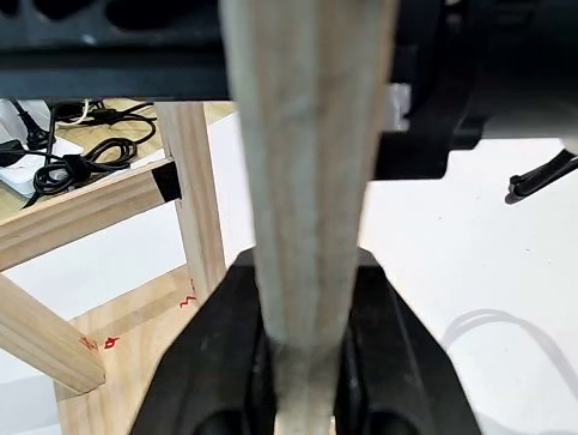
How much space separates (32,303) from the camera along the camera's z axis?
0.220m

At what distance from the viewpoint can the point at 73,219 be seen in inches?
7.99

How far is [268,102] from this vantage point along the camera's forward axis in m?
0.040

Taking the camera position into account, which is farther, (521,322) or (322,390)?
(521,322)

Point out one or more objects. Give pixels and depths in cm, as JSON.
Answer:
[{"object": "crossbar", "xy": [56, 218], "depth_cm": 19.9}]

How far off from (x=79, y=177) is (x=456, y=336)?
0.450 meters

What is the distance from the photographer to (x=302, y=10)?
36 mm

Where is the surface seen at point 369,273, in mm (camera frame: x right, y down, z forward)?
(17, 12, 76)

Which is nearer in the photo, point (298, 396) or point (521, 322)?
point (298, 396)

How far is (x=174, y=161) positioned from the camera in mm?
215

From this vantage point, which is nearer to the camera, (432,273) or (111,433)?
(111,433)

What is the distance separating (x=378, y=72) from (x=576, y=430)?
269 millimetres

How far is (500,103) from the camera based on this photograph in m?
0.064

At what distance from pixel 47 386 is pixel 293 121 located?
0.314 meters

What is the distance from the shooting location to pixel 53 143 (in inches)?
20.19

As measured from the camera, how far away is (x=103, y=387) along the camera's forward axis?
0.234 metres

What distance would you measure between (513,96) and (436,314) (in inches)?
9.50

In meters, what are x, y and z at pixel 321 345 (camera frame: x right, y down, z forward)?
(0.005, 0.022, 0.059)
